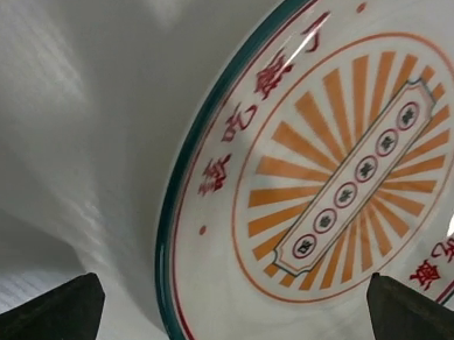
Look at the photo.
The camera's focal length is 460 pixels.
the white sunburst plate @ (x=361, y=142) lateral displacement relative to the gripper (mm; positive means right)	51
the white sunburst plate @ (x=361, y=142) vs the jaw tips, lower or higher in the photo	higher
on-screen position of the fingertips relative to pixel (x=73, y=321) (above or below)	above
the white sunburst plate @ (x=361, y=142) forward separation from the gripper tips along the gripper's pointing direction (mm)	65
